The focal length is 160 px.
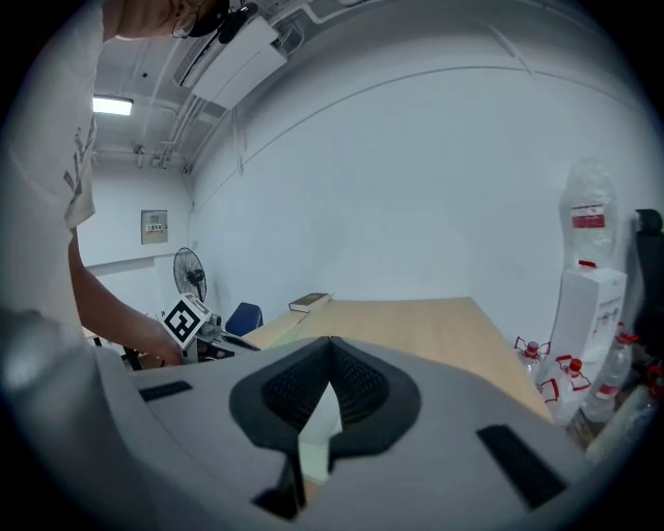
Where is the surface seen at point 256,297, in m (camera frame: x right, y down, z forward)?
(-0.766, 0.360, 1.479)

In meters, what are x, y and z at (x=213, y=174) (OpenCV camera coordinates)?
(-1.687, -1.232, 1.733)

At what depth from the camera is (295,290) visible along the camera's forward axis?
120.4 centimetres

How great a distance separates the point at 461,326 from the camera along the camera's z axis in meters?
0.446

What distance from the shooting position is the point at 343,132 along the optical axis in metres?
0.859

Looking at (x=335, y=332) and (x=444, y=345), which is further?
(x=335, y=332)

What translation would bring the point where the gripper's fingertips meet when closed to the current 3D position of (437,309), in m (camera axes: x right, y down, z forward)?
(0.485, 0.166, 0.514)

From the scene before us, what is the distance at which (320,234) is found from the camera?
1.033 metres

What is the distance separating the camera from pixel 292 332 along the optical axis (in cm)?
65.7

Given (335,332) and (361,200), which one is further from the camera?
(361,200)

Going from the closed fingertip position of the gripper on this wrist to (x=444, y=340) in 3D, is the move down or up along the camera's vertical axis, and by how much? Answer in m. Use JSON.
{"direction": "down", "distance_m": 0.199}

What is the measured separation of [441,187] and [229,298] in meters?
2.378

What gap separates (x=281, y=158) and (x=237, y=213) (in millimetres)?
781

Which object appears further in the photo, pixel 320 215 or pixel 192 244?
pixel 192 244

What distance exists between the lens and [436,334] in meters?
0.449

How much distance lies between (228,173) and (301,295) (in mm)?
1685

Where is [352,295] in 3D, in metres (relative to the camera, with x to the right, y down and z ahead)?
(0.125, 0.211, 0.972)

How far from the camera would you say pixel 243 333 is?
836mm

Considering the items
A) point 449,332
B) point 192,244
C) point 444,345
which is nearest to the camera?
point 444,345

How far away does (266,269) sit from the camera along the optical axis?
134.8cm

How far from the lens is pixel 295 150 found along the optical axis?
3.457ft

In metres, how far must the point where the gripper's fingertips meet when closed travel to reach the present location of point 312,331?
0.598

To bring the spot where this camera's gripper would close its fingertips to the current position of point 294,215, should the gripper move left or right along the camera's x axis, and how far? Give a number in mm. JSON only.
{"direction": "left", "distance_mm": 277}

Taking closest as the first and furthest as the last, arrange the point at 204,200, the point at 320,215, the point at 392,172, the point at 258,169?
the point at 392,172
the point at 320,215
the point at 258,169
the point at 204,200

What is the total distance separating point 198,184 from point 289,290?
2621 mm

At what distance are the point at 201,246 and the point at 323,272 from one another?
7.711 ft

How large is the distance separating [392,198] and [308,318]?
78.7cm
